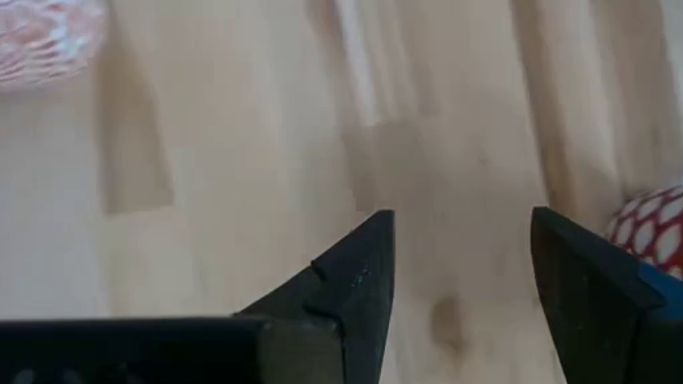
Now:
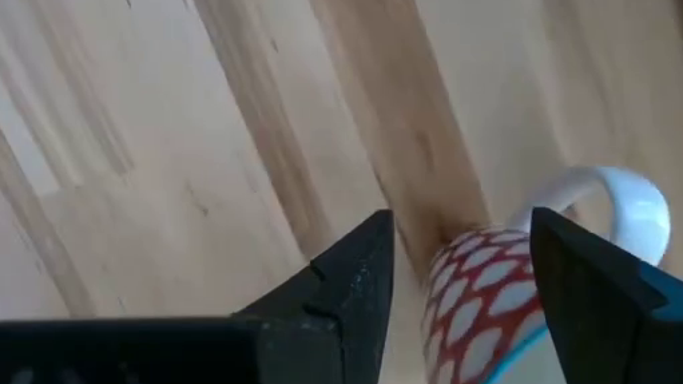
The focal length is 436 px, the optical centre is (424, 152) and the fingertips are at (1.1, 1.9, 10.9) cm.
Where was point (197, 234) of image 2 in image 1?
[473, 183]
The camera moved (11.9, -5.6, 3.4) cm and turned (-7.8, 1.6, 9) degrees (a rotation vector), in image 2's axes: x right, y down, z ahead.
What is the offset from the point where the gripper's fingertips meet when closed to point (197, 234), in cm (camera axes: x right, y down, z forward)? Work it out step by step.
In image 1: (473, 183)
Lens distortion: small
Corrected for the turn = (473, 183) rotated by (7.8, -1.6, -9) degrees = (460, 117)
Shift in x = 460 - 197 = 263 px
Pixels from centre = 460 - 424 = 36 px
Depth = (focal length * move right - pixels from centre * move ahead) / shift = (436 * 11.9 - 36 * 3.4) / 263 = (5188.4 - 122.4) / 263 = 5066 / 263 = 19.3 cm
Right of the camera: about -10.2 cm
Down from the camera: about 3.7 cm
Offset = (right, down, depth) - fingertips = (-10.2, 3.7, 19.3) - (1.1, 1.9, 10.9) = (-11.3, 1.8, 8.4) cm
Would closing now pinch that exact spot? no
